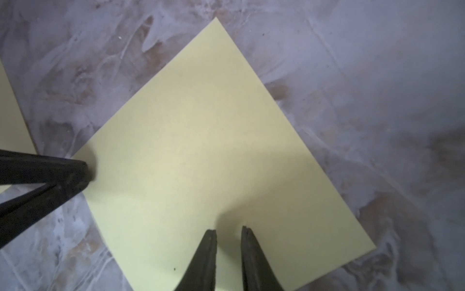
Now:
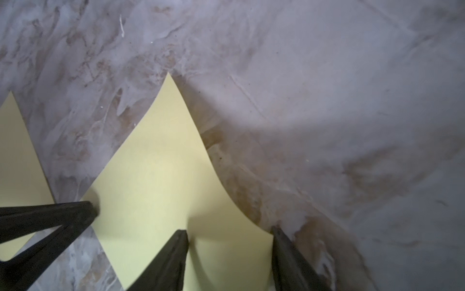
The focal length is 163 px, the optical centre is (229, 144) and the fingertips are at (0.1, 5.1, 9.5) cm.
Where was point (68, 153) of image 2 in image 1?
[62, 92]
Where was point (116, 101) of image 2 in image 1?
[142, 31]
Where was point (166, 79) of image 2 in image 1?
[218, 13]
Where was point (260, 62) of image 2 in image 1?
[349, 8]
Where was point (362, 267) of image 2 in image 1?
[430, 247]
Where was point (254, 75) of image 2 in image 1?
[338, 23]
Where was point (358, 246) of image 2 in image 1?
[430, 226]
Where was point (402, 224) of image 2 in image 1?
out of view
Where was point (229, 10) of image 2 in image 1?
out of view
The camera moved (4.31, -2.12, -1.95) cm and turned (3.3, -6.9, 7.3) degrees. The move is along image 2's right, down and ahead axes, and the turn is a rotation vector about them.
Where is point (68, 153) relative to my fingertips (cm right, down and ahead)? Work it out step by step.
In image 1: (62, 92)
Lens distortion: small
Without the rotation = (62, 92) rotated by (-3.3, 6.9, -7.3) degrees = (96, 125)
Disparity in x = 96 - 68 = 28 px
Pixels from centre = 96 - 229 = -133 px
Depth = (focal length × move right - pixels from centre × move ahead) / disparity = (163 × 4.31 - (-133) × (-1.95)) / 28 = (702.53 - 259.35) / 28 = 443.18 / 28 = 15.8 cm
Right of the camera = (x - centre x) × depth / focal length = (68 - 229) × 15.8 / 163 = -15.6 cm
Down from the camera = (y - centre y) × depth / focal length = (153 - 144) × 15.8 / 163 = 0.9 cm
From the fingertips = (right, down, depth) - fingertips = (-15.6, 0.9, 15.8) - (0.1, 5.1, 9.5) = (-15.7, -4.2, 6.3) cm
Would the fingertips close on that exact spot? no
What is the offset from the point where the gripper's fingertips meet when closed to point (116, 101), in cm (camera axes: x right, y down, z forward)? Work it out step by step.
In image 1: (142, 31)
Lens distortion: small
Without the rotation = (142, 31) rotated by (-3.3, 6.9, -7.3) degrees = (157, 60)
Disparity in x = 157 - 116 = 41 px
Pixels from centre = 157 - 229 = -72 px
Depth = (focal length × move right - pixels from centre × move ahead) / disparity = (163 × 4.31 - (-72) × (-1.95)) / 41 = (702.53 - 140.4) / 41 = 562.13 / 41 = 13.7 cm
Right of the camera ≈ -9.5 cm
Down from the camera ≈ -3.4 cm
From the fingertips = (right, down, depth) - fingertips = (-9.5, -3.4, 13.7) - (0.1, 5.1, 9.5) = (-9.6, -8.5, 4.2) cm
Would the fingertips close on that exact spot? no
